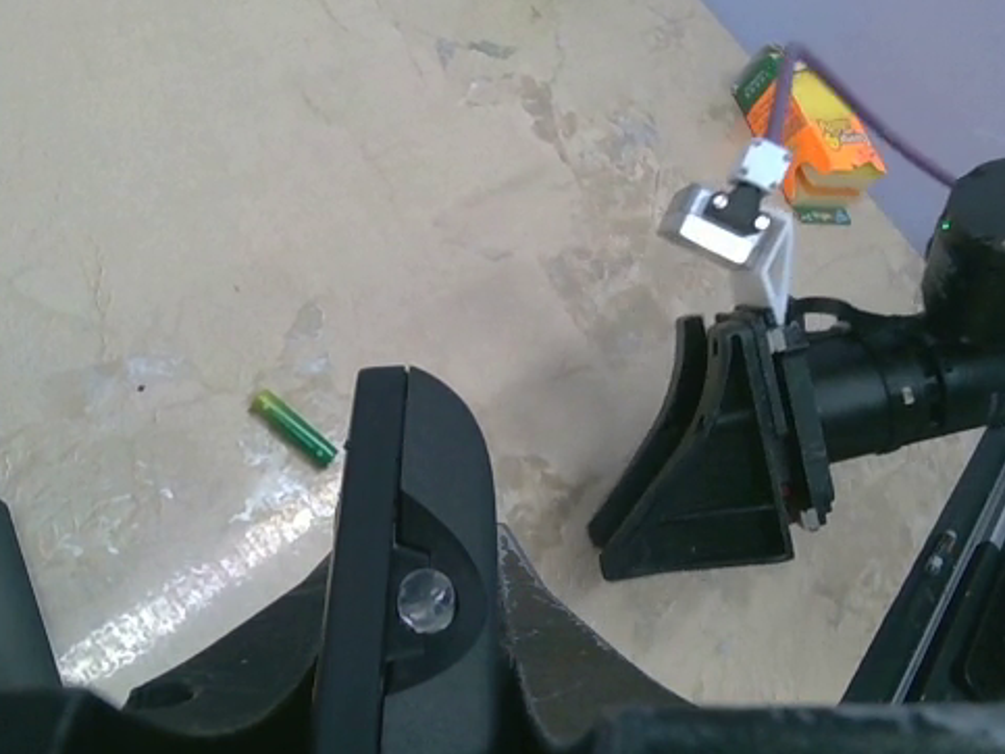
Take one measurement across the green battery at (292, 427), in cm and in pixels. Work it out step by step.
Physical size ~ 4.3 cm
Opposite edges: (255, 396), (331, 460)
Apparent size = sqrt((331 - 255)**2 + (460 - 396)**2) = 99 px
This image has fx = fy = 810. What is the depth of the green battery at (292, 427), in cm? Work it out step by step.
Distance from the camera = focal length * physical size / apparent size = 810 * 4.3 / 99 = 35.2 cm
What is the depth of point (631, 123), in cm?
58.9
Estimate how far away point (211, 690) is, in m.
0.073
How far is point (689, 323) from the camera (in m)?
0.393
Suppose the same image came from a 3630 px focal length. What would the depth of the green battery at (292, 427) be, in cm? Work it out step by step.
Distance from the camera = focal length * physical size / apparent size = 3630 * 4.3 / 99 = 157.7 cm
